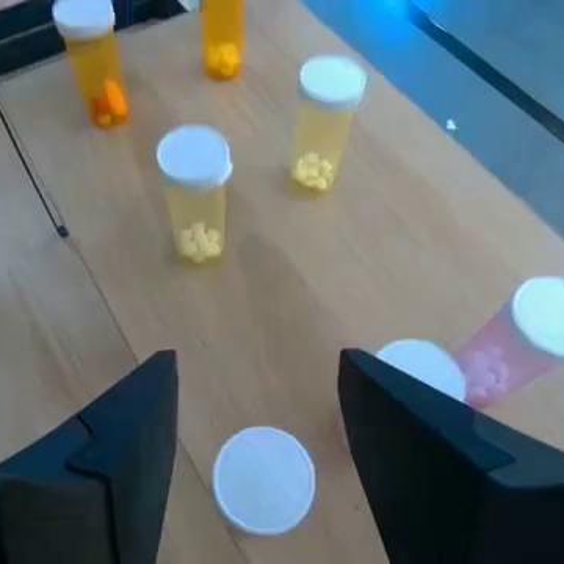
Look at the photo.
Range to the white cap at (558, 314)? In centimeters, please. approximately 14.8 cm
Estimate the distance between the fingertips and the yellow bottle at (193, 149). In centimeters, please. approximately 10.0 cm
What's the horizontal offset of the white cap at (558, 314) from the tool tip in this view? In centimeters, please. right by 9.0 cm
